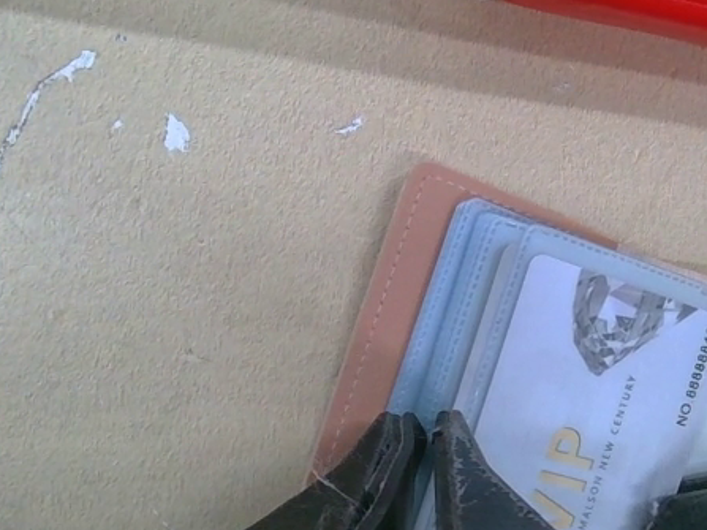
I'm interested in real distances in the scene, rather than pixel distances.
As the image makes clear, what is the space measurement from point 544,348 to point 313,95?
0.251 ft

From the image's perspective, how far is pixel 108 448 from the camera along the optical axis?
0.147m

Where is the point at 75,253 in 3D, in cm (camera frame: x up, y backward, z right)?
(0.2, -14.6, -5.5)

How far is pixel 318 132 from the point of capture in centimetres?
15.5

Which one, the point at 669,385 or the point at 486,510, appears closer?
the point at 486,510

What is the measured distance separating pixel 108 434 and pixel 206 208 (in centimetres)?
5.1

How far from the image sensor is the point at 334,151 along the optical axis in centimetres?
15.6

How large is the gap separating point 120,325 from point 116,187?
2.8 cm

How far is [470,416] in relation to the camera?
150 millimetres

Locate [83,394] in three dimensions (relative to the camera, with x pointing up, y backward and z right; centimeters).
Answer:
(-2.7, -14.6, -5.4)

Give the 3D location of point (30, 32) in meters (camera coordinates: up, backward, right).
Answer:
(0.044, -0.144, -0.061)

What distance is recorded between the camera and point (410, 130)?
159 millimetres

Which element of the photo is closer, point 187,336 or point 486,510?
point 486,510

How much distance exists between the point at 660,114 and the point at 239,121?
0.107m

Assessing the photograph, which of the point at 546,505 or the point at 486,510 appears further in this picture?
the point at 546,505

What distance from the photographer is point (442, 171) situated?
6.23 inches

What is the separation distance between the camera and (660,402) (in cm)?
15.3

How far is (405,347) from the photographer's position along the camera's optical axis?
15.8cm

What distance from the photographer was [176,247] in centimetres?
14.9

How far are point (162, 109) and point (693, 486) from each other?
0.150m
